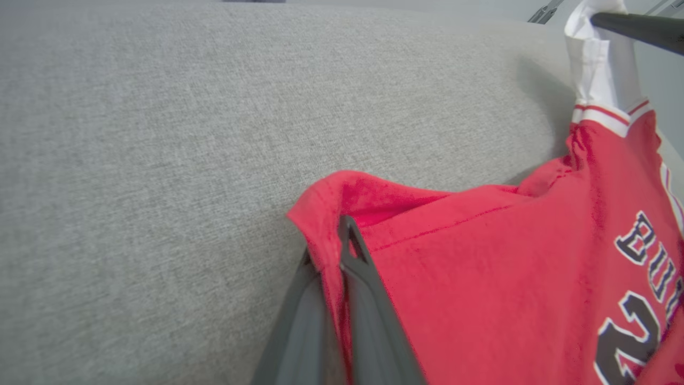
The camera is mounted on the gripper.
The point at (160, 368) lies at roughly 8.3 cm from the camera.
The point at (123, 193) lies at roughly 10.3 cm from the camera.
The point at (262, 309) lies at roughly 9.9 cm from the camera.
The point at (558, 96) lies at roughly 27.1 cm from the camera.
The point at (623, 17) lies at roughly 19.6 cm from the camera.
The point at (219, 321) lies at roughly 9.3 cm from the camera.
